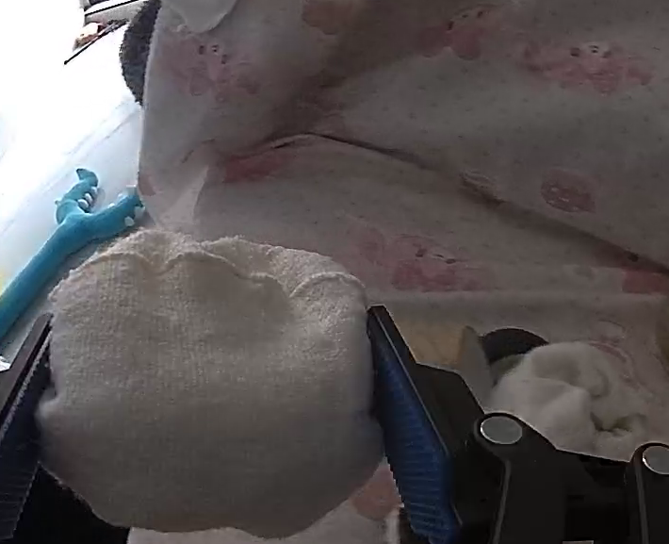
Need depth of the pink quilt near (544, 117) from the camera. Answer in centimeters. approximately 27.3 cm
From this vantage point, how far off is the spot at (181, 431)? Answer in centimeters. approximately 9.0 cm
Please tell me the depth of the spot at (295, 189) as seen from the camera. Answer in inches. approximately 14.2 in
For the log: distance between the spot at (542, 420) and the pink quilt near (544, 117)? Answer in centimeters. approximately 16.5 cm
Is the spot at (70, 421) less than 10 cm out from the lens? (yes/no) yes
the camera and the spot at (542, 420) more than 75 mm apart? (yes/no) yes
